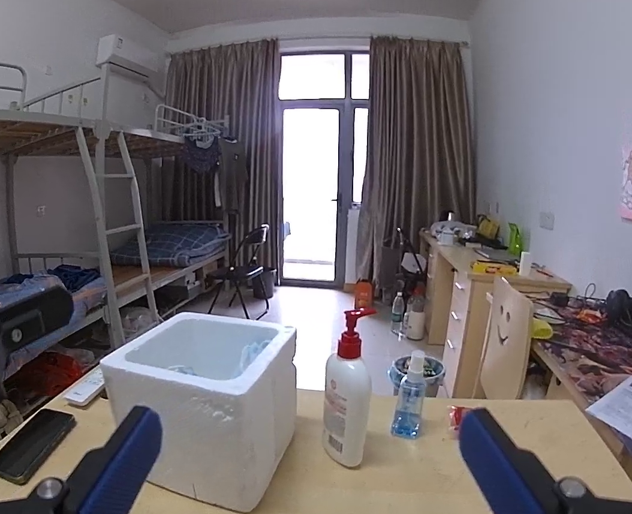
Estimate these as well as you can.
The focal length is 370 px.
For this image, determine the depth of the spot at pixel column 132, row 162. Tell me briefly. 3.48 m from the camera.
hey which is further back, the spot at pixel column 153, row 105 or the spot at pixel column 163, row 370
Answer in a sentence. The spot at pixel column 153, row 105, it's more distant.
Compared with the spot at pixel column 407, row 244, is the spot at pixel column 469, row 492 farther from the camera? no
